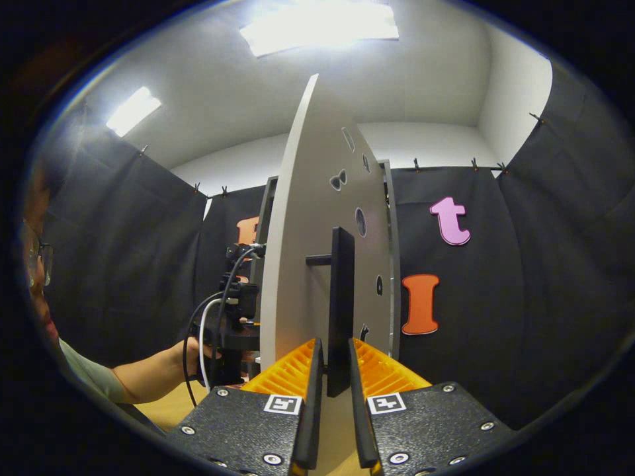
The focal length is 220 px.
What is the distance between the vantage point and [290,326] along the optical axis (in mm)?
145

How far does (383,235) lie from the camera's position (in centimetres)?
42.7

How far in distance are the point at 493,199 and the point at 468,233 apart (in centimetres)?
30.6

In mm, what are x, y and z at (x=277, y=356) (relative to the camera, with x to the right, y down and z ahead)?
(-30, 93, 125)

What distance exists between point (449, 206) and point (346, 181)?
35.90 inches

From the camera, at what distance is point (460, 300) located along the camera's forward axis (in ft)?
2.35

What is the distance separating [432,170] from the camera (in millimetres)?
1071

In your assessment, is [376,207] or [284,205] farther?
[376,207]

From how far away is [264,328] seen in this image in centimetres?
13.4

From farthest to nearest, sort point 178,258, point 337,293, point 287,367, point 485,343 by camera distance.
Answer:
point 178,258
point 485,343
point 337,293
point 287,367

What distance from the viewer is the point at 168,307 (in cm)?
80.5

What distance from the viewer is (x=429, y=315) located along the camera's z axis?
74.1cm

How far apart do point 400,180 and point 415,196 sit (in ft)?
0.51

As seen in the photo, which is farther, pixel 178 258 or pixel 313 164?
pixel 178 258

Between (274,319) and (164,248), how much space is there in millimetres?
1100

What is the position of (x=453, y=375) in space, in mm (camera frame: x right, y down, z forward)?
(555, 656, 566)

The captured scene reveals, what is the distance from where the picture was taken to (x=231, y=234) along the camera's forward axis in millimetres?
1007

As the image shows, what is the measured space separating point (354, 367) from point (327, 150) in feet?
0.88

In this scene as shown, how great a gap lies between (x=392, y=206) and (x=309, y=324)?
415 mm

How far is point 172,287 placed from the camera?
0.87m

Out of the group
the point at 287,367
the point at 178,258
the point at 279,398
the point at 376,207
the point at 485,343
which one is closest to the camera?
the point at 279,398

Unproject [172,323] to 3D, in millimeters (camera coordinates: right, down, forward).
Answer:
(-715, 458, 771)

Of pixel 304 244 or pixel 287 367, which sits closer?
pixel 287 367
